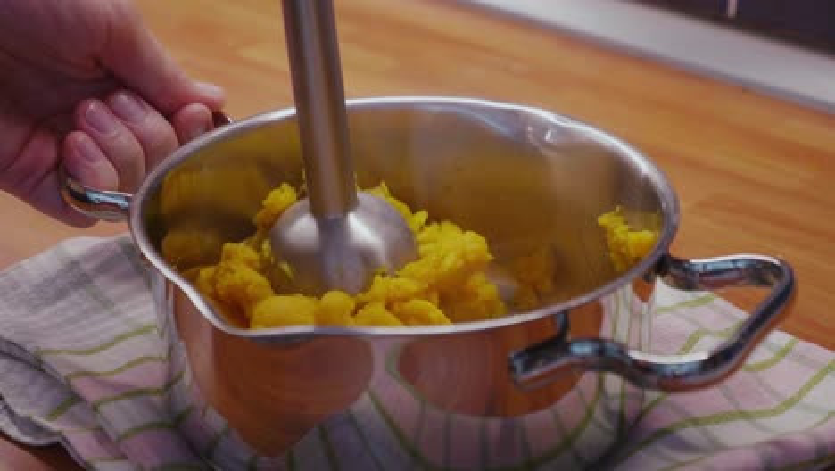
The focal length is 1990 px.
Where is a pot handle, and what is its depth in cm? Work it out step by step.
Pixel: (669, 366)
Endpoints: (520, 384), (791, 288)
Apparent size = √((791 − 520)² + (384 − 288)²) = 288 px
True size ≈ 9.1 cm
Depth = focal length × true size / apparent size = 1990 × 9.1 / 288 = 62.9 cm
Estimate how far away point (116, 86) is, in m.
0.844
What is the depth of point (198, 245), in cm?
76.1
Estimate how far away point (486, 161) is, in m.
0.776
